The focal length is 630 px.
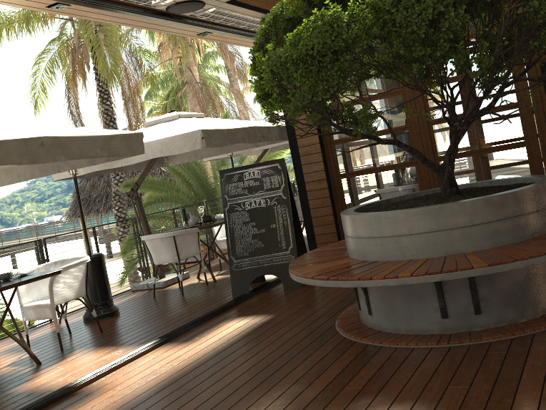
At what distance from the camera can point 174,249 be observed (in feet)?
25.4

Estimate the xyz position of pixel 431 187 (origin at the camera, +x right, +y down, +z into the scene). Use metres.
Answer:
(1.94, -0.21, 7.71)

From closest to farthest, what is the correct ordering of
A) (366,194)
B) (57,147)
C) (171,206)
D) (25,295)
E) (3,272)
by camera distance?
(57,147)
(25,295)
(366,194)
(171,206)
(3,272)

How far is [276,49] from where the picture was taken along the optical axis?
3.90 m

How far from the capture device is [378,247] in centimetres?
435

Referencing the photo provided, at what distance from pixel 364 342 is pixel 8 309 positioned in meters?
3.36

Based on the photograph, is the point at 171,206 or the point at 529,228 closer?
the point at 529,228

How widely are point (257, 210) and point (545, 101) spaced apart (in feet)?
11.3

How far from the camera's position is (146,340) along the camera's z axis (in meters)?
5.74

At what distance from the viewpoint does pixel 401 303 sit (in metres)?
4.29

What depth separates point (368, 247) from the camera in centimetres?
444

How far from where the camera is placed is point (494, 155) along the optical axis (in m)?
7.31

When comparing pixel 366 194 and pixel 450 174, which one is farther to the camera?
pixel 366 194

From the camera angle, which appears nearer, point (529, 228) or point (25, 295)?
point (529, 228)

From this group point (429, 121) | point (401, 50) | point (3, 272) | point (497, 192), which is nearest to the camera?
point (401, 50)

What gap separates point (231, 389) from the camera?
395 cm

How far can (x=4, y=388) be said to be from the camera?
5054mm

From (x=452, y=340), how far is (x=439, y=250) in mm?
569

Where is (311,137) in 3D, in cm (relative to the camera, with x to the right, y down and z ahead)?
(50, -87, 820)

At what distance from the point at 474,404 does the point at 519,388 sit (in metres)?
0.26

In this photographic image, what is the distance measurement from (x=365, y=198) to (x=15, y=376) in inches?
180

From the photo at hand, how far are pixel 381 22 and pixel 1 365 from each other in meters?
4.59

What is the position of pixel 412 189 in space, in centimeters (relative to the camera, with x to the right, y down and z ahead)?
(173, -20, 782)
